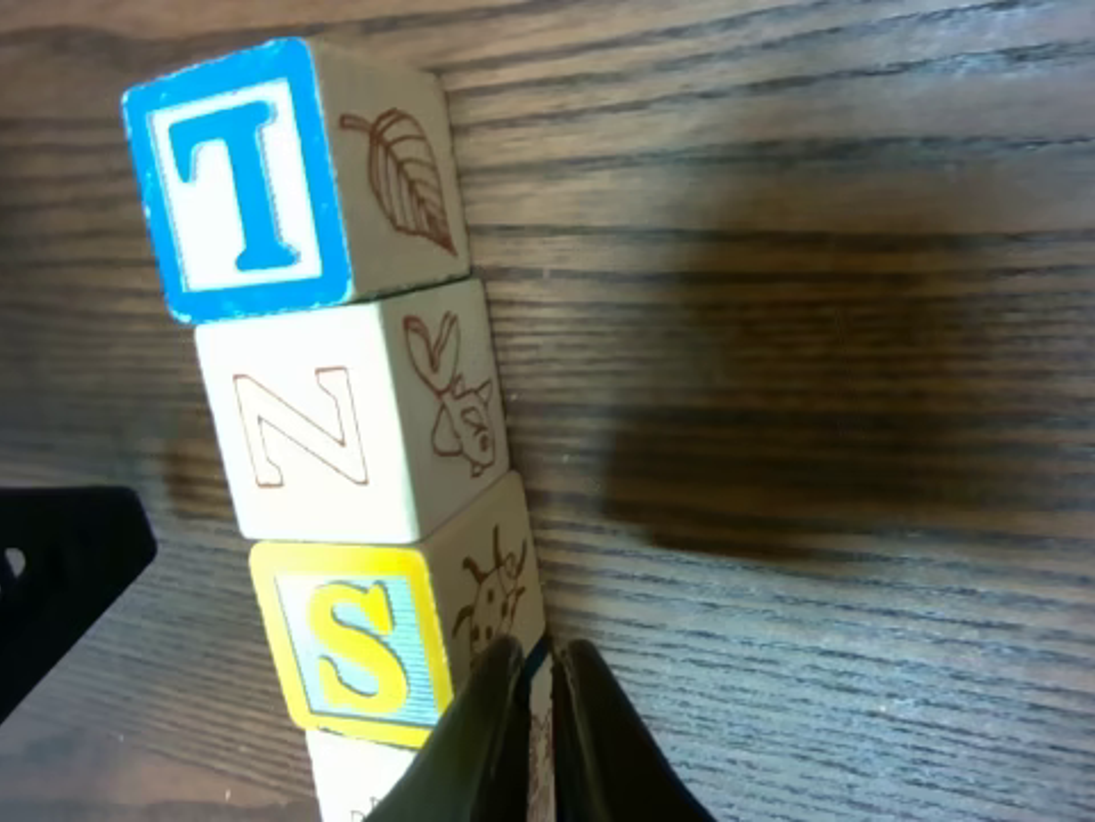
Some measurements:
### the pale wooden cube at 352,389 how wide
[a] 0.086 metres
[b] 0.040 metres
b

